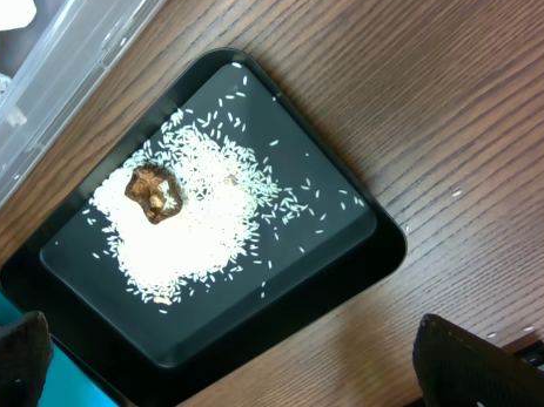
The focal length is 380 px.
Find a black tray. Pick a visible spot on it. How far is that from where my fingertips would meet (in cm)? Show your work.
Where the fingertips would meet: pixel (229, 334), depth ≈ 9.5 cm
Black tray: pixel (156, 354), depth ≈ 36.1 cm
Ahead = object depth − fingertip depth = 36.1 − 9.5 = 26.6 cm
Right of the fingertips ≈ -7.0 cm
Down from the fingertips ≈ 11.8 cm
Straight-line distance = √(ahead² + right² + down²) = √(26.6² + (-7.0)² + 11.8²) = 29.9 cm
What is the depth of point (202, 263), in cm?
31.5
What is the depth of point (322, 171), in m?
0.275
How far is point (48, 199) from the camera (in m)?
0.318
